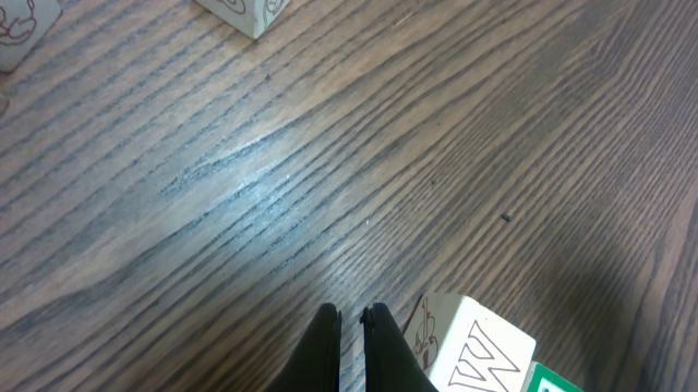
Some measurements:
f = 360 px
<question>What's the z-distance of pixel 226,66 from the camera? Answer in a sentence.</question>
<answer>I'd say 136 millimeters.</answer>
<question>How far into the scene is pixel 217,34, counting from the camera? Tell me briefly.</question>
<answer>Close to 138 millimeters.</answer>
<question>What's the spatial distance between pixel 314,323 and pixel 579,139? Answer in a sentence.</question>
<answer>My estimate is 165 millimeters.</answer>
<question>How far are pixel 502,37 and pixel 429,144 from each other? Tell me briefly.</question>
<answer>Close to 77 millimeters.</answer>
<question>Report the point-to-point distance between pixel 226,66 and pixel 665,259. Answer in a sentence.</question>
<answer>I'd say 221 millimeters.</answer>
